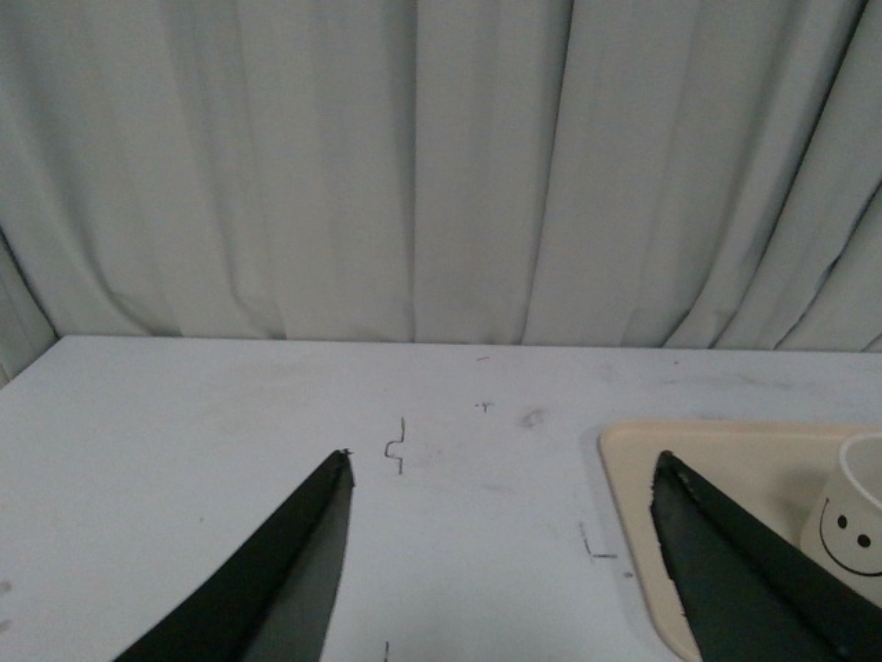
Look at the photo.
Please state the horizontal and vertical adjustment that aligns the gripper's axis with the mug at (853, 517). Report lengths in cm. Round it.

right: 24; down: 19

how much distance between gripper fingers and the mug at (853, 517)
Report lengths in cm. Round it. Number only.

34

